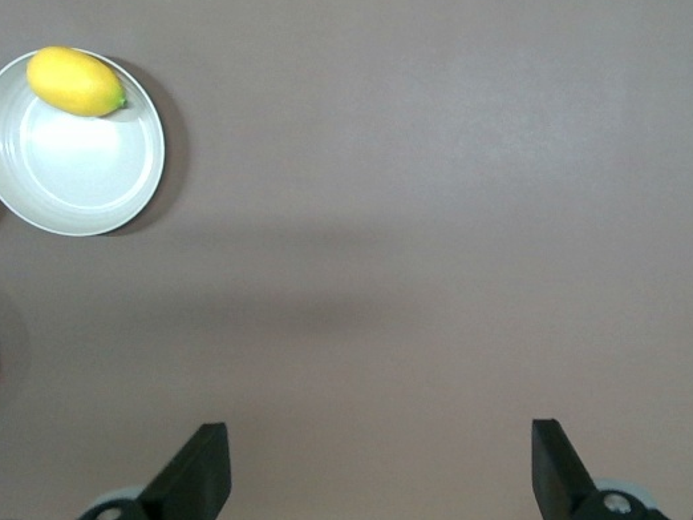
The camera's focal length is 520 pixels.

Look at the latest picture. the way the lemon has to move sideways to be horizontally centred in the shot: right.
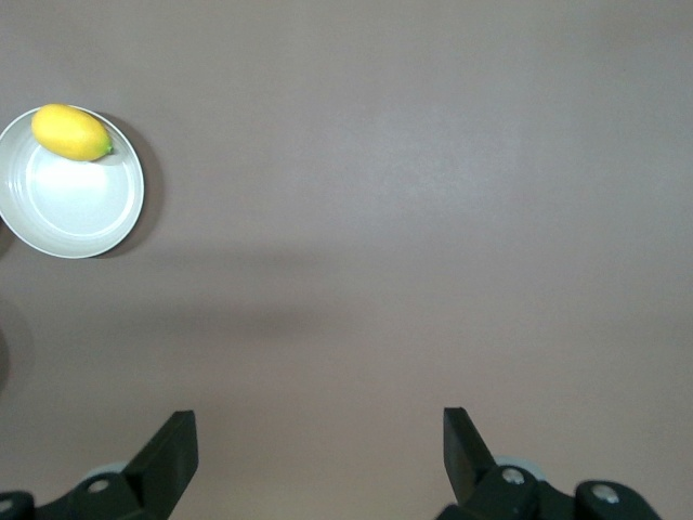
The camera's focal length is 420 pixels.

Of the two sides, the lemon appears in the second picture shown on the left.
